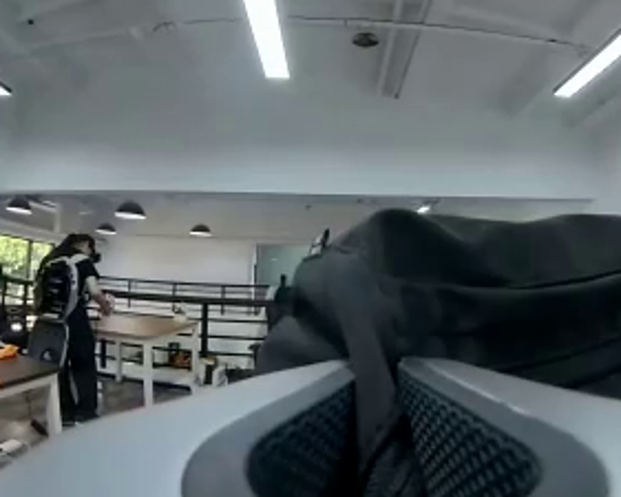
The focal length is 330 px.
depth at point (376,89) (cm) = 364
depth of point (98,27) (cm) = 295
viewer distance to point (350,144) (cm) = 364
depth at point (109,385) (cm) = 336
depth of point (383,168) (cm) = 360
est. distance point (184,250) to point (109,385) (cm) = 283
